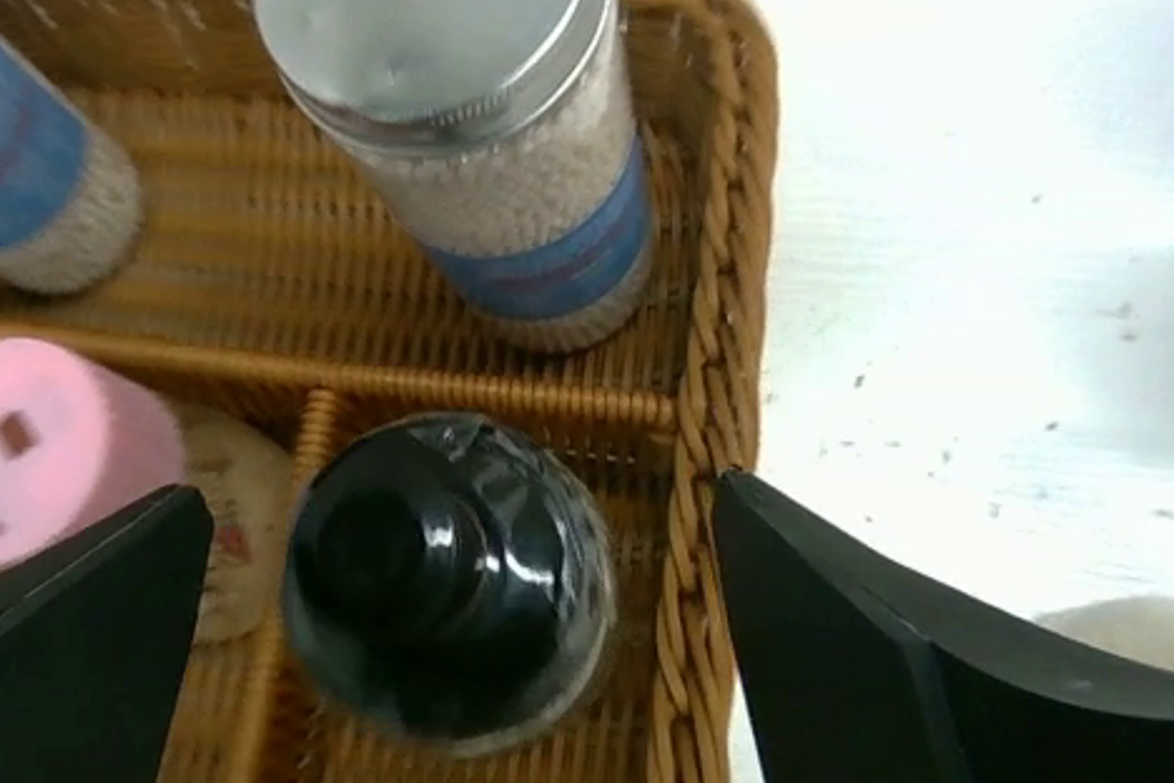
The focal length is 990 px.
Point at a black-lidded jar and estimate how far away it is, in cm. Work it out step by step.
Pixel: (450, 578)
Edge pixels: (402, 737), (505, 427)
Size in pixels = sqrt((505 - 402)^2 + (737 - 427)^2) = 327 px
True size: about 5.6 cm
Depth = focal length * true size / size in pixels = 990 * 5.6 / 327 = 17.0 cm
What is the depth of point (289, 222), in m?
0.324
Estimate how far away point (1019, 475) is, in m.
0.272
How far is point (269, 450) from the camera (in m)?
0.289
